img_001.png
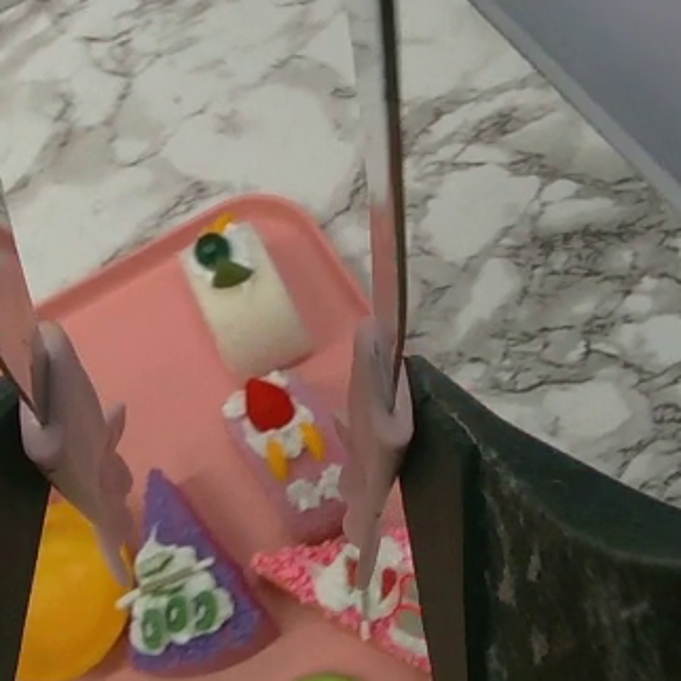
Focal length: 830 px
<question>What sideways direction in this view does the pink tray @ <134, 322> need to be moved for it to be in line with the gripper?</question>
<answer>Right</answer>
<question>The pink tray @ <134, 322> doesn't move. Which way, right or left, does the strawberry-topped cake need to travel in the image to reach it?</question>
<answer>Left</answer>
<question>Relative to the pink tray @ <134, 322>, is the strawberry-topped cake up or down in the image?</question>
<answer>Down</answer>
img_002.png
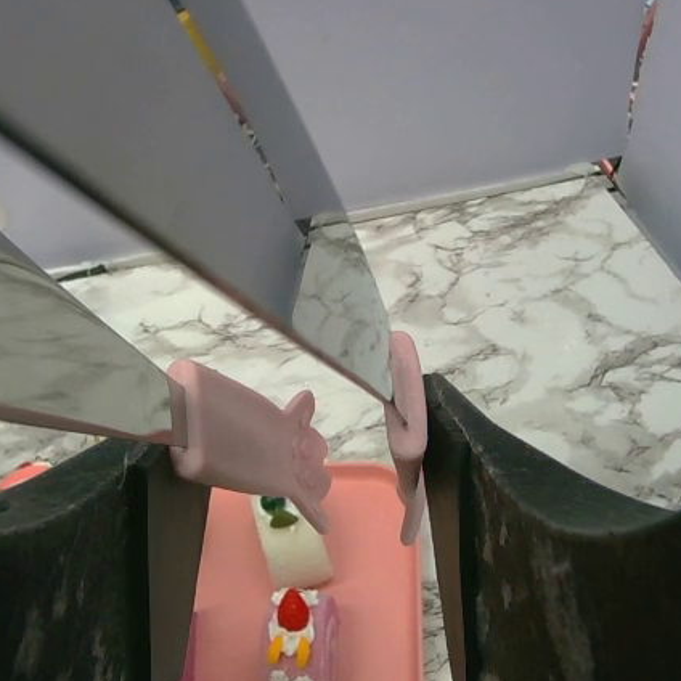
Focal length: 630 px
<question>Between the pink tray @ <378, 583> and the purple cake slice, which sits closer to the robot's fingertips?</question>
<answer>The purple cake slice</answer>
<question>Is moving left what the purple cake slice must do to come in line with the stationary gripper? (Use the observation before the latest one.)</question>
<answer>Nope</answer>
